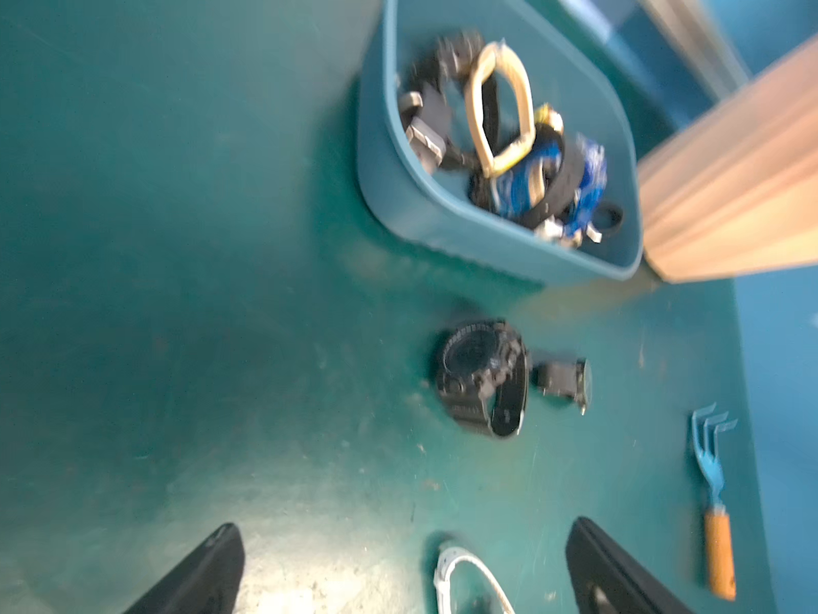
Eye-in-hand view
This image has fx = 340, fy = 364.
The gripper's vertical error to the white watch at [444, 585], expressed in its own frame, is 5 in down.
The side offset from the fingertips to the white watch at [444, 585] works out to 1 in right.
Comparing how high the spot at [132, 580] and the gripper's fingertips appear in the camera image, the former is lower.
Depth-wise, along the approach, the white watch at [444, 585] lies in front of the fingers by 2 in.
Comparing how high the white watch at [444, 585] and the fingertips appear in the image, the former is lower.
